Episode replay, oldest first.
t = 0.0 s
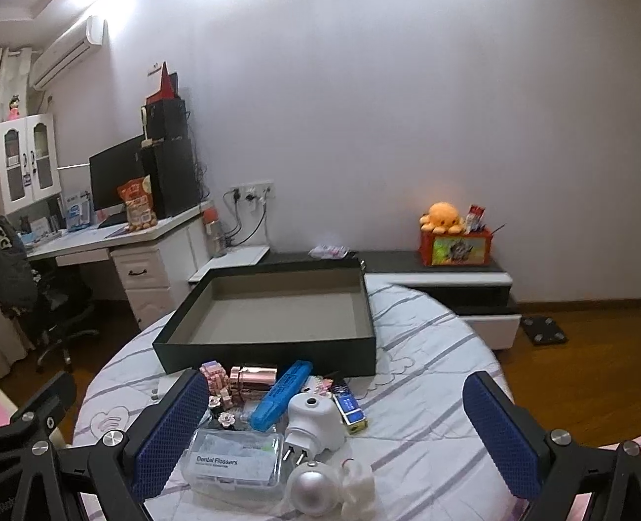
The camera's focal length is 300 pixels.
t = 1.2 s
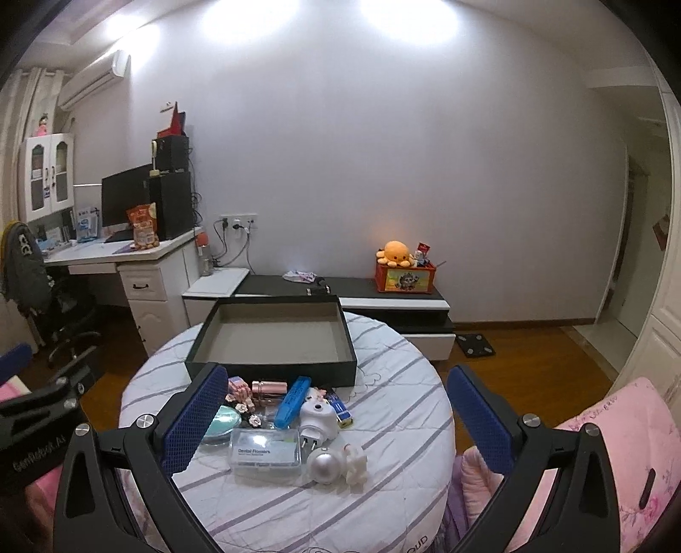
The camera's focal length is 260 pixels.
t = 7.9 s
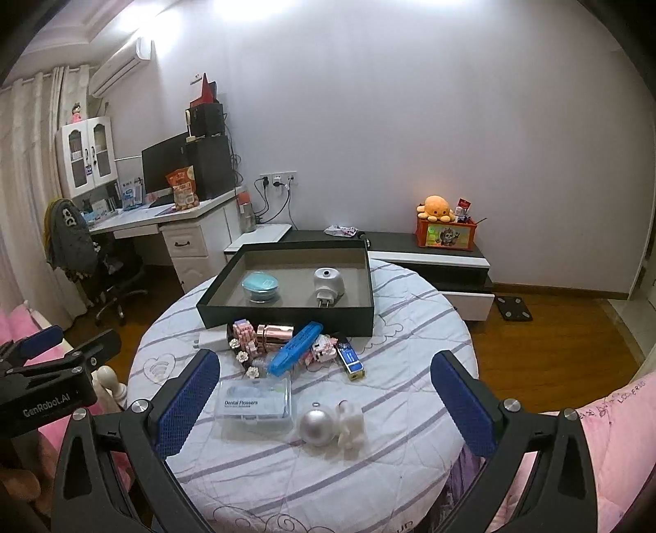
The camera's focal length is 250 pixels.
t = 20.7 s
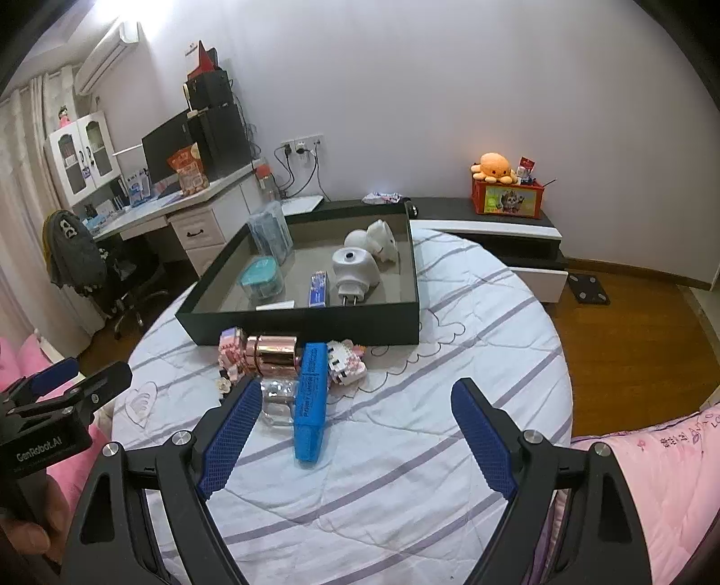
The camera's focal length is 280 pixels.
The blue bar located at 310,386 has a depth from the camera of 22.1 cm.
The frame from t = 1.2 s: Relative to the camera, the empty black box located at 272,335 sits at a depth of 53.3 cm.
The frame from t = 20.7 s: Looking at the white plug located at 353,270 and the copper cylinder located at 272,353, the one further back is the white plug.
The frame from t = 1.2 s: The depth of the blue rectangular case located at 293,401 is 33.2 cm.
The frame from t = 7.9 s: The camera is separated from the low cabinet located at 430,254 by 122.8 cm.
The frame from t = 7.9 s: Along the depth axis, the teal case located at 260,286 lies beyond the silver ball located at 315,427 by 22.0 cm.
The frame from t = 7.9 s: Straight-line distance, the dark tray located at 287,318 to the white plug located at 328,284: 9.7 cm.
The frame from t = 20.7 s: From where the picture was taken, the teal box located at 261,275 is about 34.5 cm away.
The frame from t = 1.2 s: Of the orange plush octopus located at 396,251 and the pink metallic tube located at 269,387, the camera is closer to the pink metallic tube.
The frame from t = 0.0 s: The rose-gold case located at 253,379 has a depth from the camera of 29.7 cm.
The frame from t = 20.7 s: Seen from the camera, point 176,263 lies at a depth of 209.8 cm.
